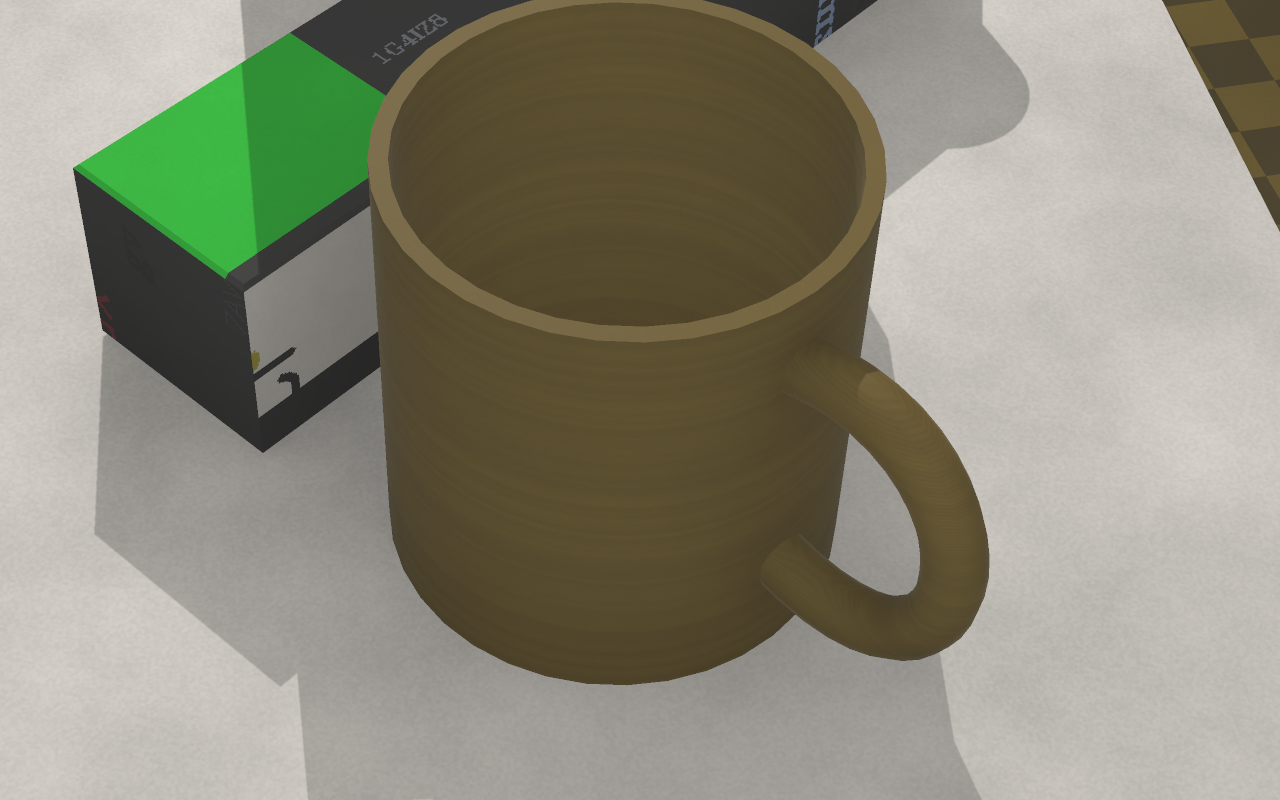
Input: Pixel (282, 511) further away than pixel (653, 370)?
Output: Yep
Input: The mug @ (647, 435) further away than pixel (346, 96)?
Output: Nope
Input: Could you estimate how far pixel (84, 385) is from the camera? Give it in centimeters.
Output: The scene depth at pixel (84, 385) is 43.9 cm.
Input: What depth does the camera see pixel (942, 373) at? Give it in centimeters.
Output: The distance from the camera to pixel (942, 373) is 44.8 cm.
